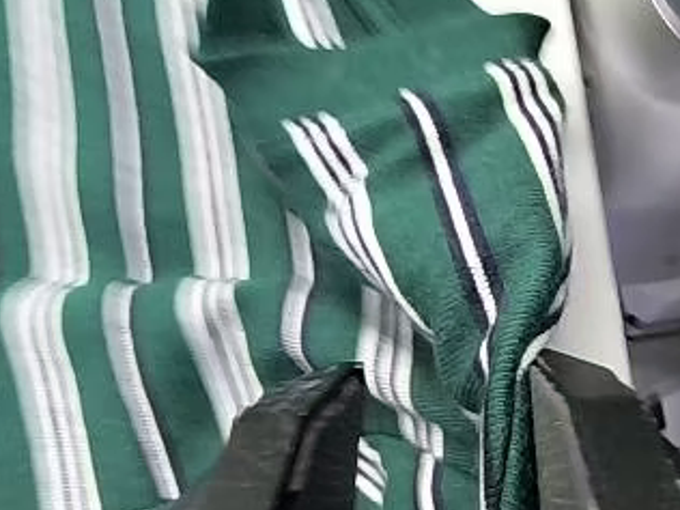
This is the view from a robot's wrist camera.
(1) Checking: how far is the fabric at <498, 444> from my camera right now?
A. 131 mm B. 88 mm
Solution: B
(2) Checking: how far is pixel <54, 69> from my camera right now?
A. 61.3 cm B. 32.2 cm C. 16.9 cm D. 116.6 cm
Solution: C
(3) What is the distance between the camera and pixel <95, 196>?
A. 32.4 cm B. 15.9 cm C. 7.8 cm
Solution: B
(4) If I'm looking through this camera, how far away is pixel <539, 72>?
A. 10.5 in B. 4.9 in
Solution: B
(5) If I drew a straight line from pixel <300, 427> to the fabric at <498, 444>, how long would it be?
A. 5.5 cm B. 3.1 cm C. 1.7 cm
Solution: B
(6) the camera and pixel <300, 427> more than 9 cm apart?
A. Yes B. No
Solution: B
